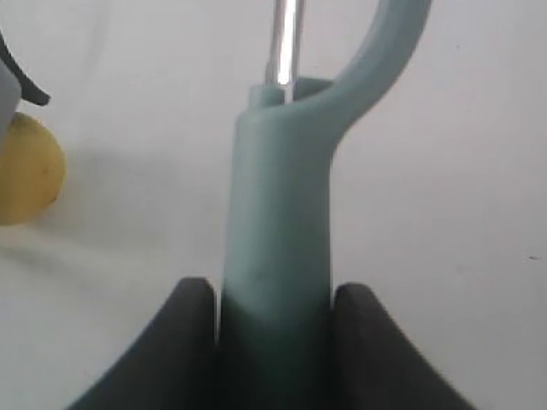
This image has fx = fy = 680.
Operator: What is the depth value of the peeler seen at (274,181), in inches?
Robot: In this image, the depth of the peeler seen at (274,181) is roughly 4.3 in.
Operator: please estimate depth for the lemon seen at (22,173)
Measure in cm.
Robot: The lemon seen at (22,173) appears at a camera distance of 34.2 cm.
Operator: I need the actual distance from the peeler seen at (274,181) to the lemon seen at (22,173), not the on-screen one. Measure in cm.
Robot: The direct distance between the peeler seen at (274,181) and the lemon seen at (22,173) works out to 26.5 cm.
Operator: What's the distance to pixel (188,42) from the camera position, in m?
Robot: The camera sees pixel (188,42) at a depth of 0.428 m.
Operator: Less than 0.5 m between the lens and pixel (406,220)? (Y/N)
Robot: Y
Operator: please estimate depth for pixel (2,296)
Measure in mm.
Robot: Looking through the camera, pixel (2,296) is about 355 mm away.
